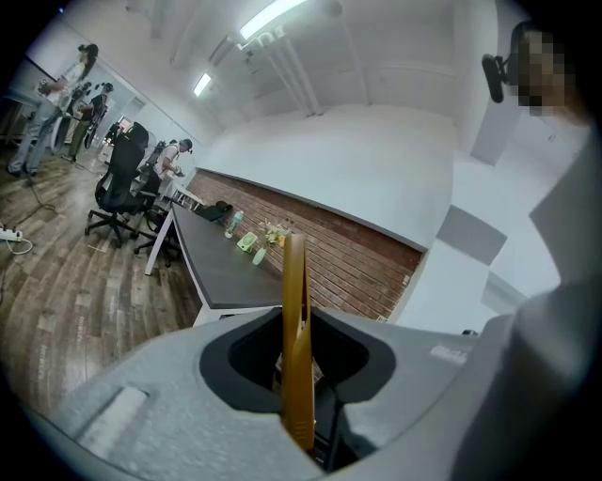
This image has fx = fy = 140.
(1) Check whether the distance from the camera to the spot at pixel <195, 219> is below 6 ft. Reply YES or NO.
Solution: YES
(2) For this photo, is the spot at pixel <267, 176> or the spot at pixel <322, 163> closer to the camera?
Solution: The spot at pixel <322, 163>
(3) Depth reading at the spot at pixel <281, 133> in feet?
Solution: 6.4 ft
(4) Measure the straight-line distance from the spot at pixel <195, 219> to the spot at pixel <174, 288>. (Unit: feet)
Solution: 2.6 ft
(5) How far away from the viewer does the spot at pixel <350, 204> sit in feet?
Solution: 3.4 ft
(6) Could you estimate how far the spot at pixel <174, 288> is from the camera in feet?
Solution: 3.7 ft
(7) Tell me the distance from the camera to the spot at pixel <238, 151>. (Unit: feet)
Solution: 8.0 ft
(8) Please estimate how far the spot at pixel <281, 133> lies from the spot at pixel <267, 176>. (Unit: feet)
Solution: 3.1 ft
